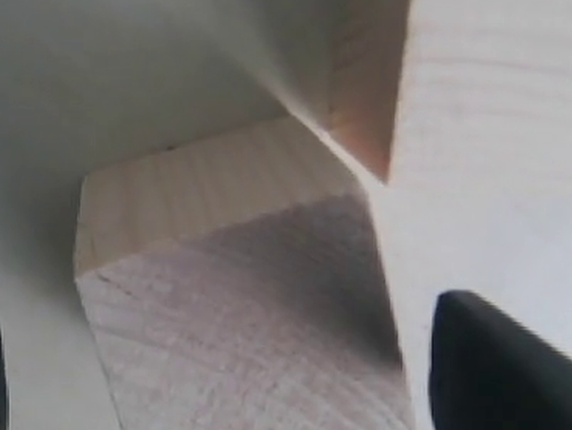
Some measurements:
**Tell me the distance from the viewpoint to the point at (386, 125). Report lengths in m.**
0.132 m or so.

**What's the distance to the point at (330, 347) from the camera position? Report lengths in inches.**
Around 5.0 in.

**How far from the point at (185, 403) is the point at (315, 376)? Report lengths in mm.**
I'd say 22 mm.

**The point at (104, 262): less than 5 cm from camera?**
no

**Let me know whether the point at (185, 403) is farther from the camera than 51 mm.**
yes

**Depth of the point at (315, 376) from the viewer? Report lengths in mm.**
129 mm or so.

